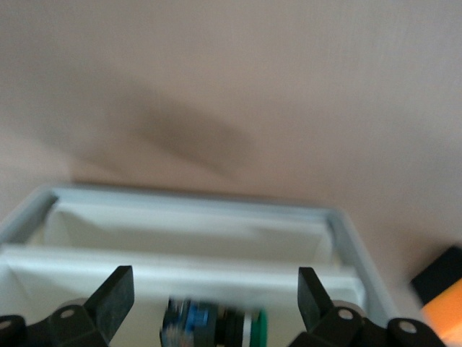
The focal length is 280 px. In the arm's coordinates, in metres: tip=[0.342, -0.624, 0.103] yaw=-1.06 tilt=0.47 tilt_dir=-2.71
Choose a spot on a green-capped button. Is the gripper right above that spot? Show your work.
Green-capped button: at (216, 325)
Spot straight below the gripper: (226, 180)
Offset right in the image: about -0.003 m
Offset up in the image: about -0.054 m
Image right, in the arm's axes = (cos(yaw), sin(yaw)) = (cos(-1.06), sin(-1.06)) = (0.489, -0.872)
Image up, in the arm's axes = (-sin(yaw), cos(yaw)) = (0.872, 0.489)
Move = offset right * image right + offset up * image up = -0.003 * (0.489, -0.872) + (-0.054) * (0.872, 0.489) = (-0.049, -0.024) m
Goal = tip + move = (0.342, -0.624) + (-0.049, -0.024) = (0.293, -0.648) m
Distance to move = sqrt((-0.049)^2 + (-0.024)^2) = 0.055 m
Lined up (within 0.02 m)? 0.055 >= 0.02, so no
